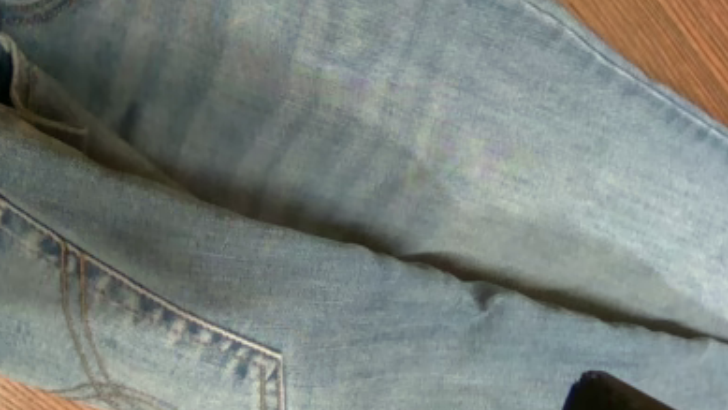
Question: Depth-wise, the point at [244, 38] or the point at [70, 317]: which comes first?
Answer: the point at [70, 317]

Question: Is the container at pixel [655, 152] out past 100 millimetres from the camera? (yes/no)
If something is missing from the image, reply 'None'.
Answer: None

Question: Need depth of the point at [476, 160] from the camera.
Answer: approximately 320 millimetres

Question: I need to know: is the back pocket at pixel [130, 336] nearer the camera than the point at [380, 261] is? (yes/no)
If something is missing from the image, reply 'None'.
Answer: yes

